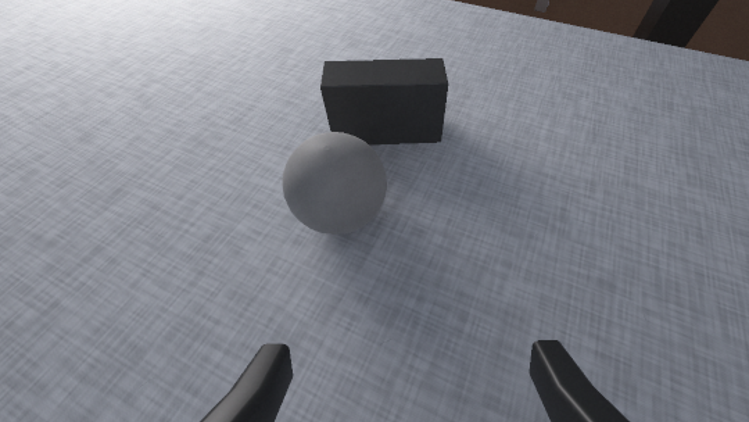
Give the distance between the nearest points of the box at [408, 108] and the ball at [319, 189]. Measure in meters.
Roughly 0.034 meters.
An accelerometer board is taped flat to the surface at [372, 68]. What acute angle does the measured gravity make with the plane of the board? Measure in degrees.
Roughly 90°.
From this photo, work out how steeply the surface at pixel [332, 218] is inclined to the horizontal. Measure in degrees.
Roughly 78°.
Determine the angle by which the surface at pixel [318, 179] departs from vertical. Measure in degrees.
Roughly 55°.
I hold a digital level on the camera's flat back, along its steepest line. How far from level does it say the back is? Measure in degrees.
Roughly 33°.
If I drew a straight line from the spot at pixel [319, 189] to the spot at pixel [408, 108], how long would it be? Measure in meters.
Roughly 0.110 meters.
